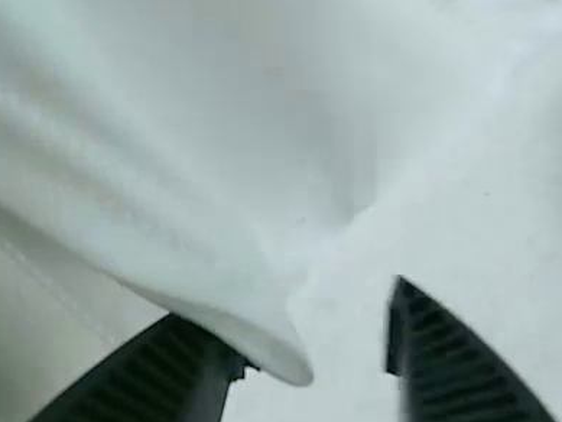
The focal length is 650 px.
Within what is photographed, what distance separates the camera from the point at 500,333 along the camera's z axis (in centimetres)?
16.1

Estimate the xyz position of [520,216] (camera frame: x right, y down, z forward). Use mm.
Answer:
(57, 1, 154)

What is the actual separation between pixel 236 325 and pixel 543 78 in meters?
0.089

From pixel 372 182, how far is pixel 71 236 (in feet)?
0.218

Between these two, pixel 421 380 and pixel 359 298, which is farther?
pixel 359 298

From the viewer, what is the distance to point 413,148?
0.485 ft

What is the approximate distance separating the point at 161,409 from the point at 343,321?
68 millimetres

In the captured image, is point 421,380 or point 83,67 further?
point 83,67

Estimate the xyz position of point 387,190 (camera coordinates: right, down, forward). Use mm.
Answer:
(25, -5, 149)

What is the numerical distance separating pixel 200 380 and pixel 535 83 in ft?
0.328

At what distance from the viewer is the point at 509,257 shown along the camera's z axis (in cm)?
15.7

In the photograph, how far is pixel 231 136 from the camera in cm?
14.3

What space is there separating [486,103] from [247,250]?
0.064 metres

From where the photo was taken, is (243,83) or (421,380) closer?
(421,380)

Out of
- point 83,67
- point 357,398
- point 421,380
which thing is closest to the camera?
point 421,380

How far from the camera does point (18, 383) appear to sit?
0.152 metres

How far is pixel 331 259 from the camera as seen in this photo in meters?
0.152

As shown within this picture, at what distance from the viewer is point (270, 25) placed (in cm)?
13.9

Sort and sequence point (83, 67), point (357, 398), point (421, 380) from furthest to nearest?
point (357, 398)
point (83, 67)
point (421, 380)

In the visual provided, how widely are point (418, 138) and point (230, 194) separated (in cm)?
4.4

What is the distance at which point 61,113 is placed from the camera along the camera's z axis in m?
0.134

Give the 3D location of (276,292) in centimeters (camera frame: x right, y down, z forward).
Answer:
(-0.1, 1.9, 15.0)

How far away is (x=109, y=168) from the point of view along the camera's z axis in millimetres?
136
